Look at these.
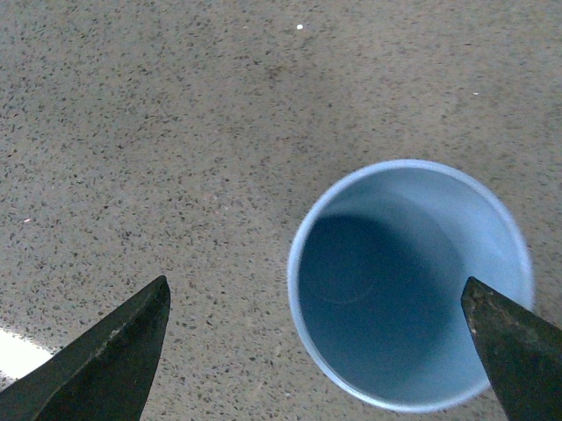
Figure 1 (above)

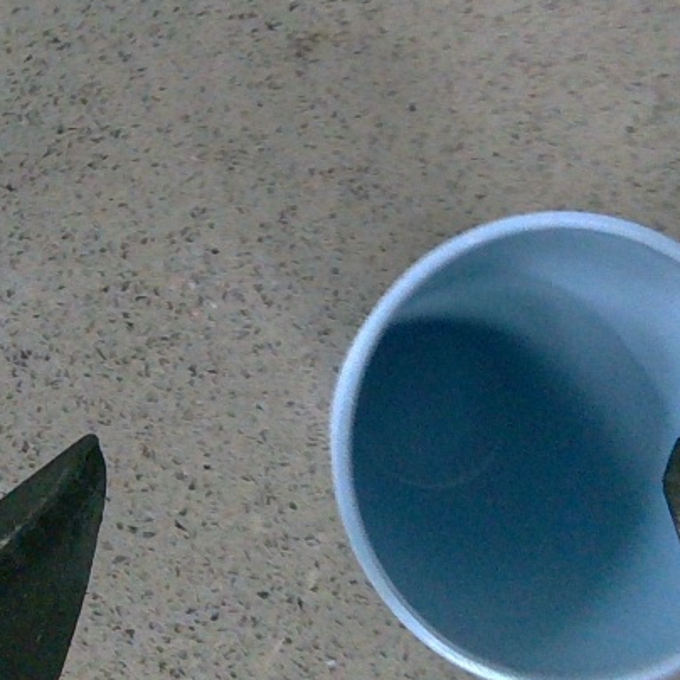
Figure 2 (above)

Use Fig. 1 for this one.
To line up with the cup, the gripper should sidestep right.
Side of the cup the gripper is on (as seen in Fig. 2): left
